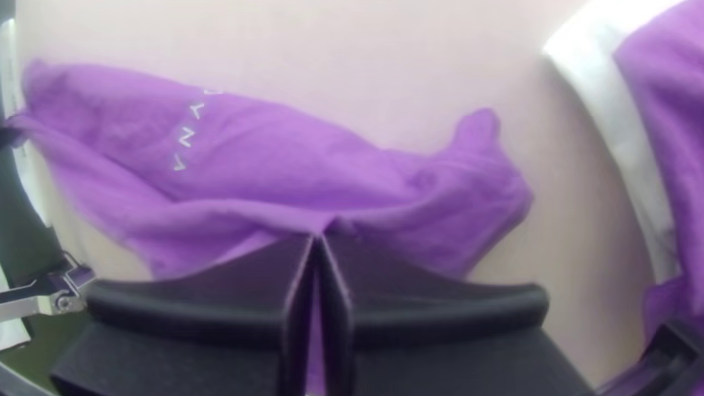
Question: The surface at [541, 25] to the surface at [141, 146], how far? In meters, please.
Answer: approximately 0.237 m

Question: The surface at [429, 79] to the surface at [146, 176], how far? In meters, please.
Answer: approximately 0.181 m

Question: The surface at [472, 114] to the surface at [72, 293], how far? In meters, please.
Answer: approximately 0.692 m

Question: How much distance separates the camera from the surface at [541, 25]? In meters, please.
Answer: approximately 0.108 m

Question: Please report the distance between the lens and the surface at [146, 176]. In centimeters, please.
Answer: approximately 18.5 cm

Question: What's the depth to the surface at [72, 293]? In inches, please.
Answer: approximately 17.3 in

